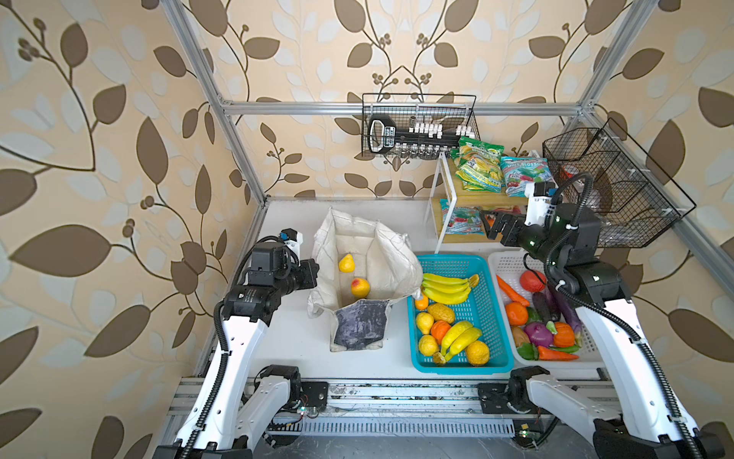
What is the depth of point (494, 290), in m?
0.846
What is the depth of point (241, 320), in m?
0.473
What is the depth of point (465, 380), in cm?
78.5
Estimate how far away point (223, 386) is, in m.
0.415
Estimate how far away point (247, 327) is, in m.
0.471
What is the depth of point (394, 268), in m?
0.857
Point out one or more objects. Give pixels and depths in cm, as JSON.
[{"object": "yellow red mango", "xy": [360, 287], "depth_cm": 90.6}, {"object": "cream Monet print tote bag", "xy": [389, 260], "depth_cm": 84.7}, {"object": "orange persimmon", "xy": [439, 329], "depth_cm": 81.4}, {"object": "yellow banana bunch front", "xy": [460, 336], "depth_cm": 78.6}]
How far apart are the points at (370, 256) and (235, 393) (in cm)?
63.3
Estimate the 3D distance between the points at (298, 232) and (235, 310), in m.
0.243
